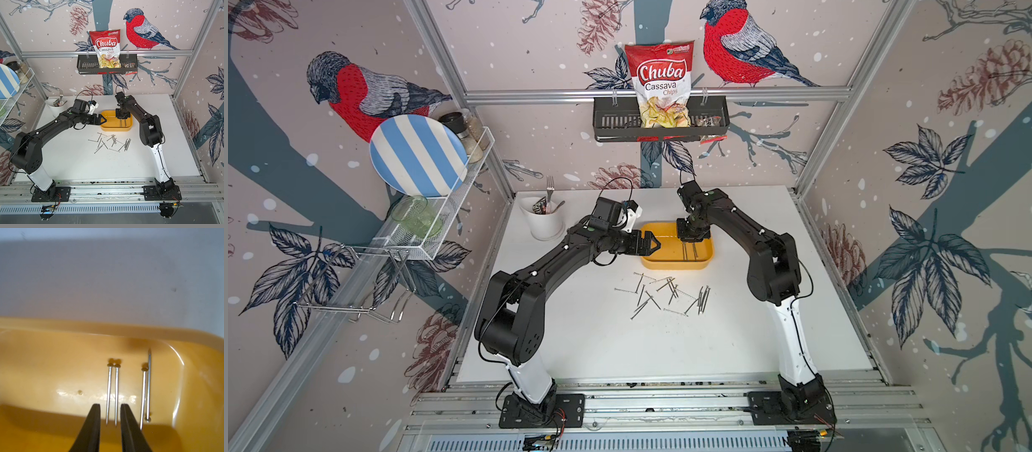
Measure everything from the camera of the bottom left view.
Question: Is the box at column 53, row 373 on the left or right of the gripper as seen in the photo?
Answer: left

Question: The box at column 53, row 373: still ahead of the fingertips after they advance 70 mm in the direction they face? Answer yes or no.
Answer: no

